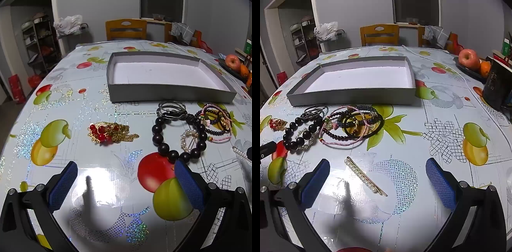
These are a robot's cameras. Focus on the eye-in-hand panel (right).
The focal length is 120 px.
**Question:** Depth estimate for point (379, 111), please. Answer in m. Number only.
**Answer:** 0.206

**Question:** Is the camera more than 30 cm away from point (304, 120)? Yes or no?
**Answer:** No.

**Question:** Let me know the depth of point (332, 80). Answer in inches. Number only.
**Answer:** 11.8

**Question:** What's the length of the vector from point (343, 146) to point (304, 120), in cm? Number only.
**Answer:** 11.4

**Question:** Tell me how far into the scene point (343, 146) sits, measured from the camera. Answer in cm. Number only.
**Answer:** 15.9

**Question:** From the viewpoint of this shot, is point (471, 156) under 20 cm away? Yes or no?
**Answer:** Yes.

